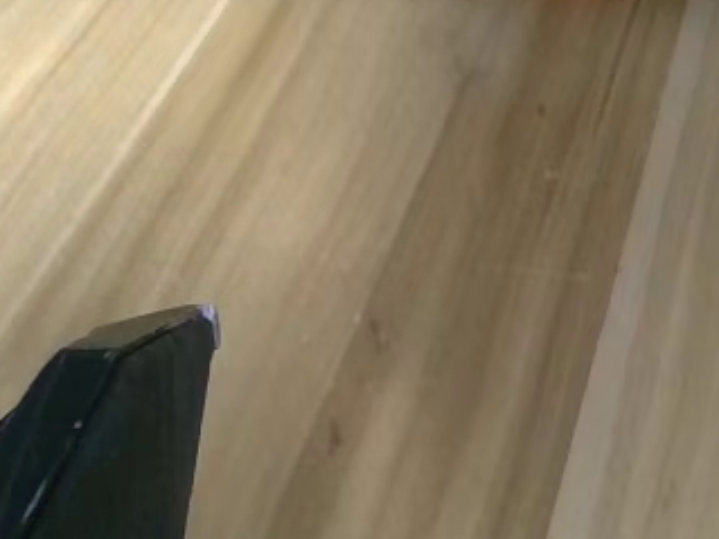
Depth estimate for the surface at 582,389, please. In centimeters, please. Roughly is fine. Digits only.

21

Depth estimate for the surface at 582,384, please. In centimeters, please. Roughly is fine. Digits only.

21

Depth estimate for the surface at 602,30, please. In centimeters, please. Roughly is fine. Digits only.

27

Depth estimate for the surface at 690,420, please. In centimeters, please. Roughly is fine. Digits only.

20

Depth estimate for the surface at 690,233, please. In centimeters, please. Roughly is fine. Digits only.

23

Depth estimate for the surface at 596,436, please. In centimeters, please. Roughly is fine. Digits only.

20

